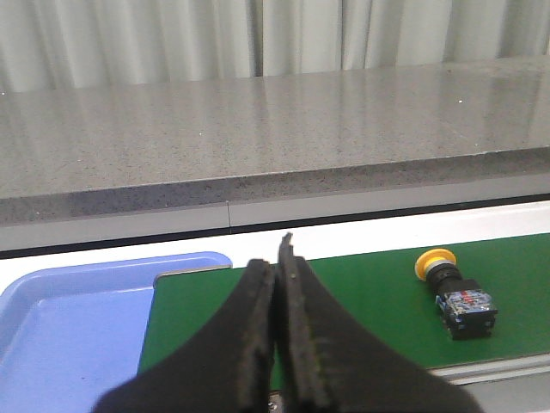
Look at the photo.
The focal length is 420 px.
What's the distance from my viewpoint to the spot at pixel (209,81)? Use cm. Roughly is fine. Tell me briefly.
It's about 115 cm away.
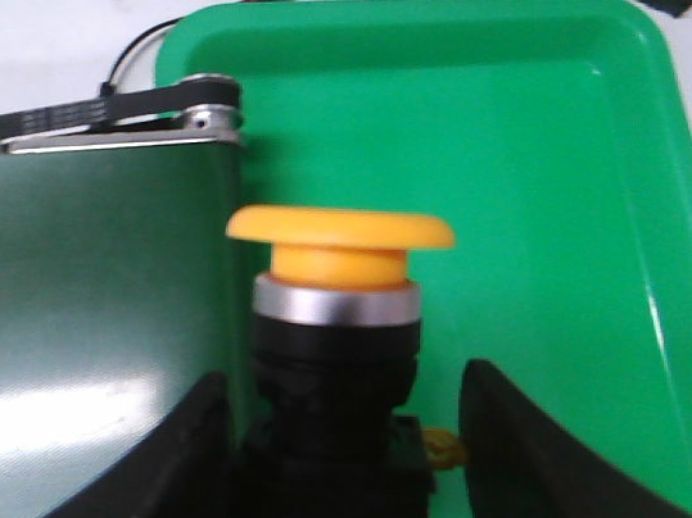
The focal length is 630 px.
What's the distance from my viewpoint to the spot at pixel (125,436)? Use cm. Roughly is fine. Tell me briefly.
It's about 21 cm away.
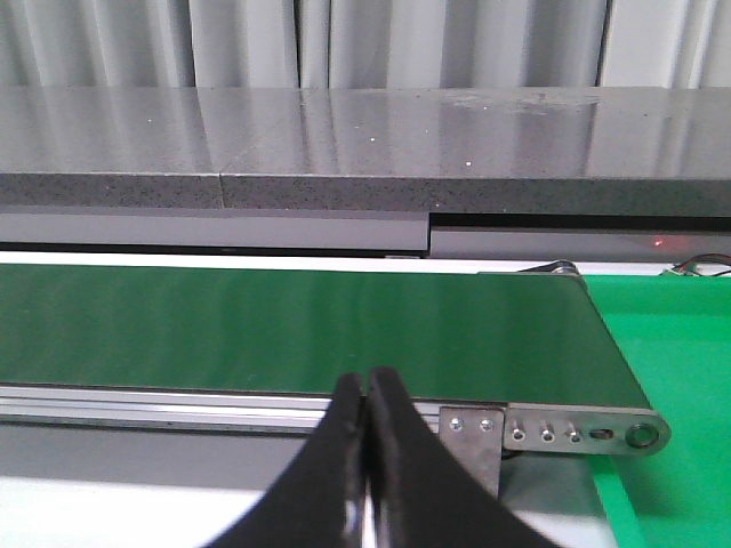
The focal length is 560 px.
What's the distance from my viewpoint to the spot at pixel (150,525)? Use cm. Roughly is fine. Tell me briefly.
It's about 31 cm away.
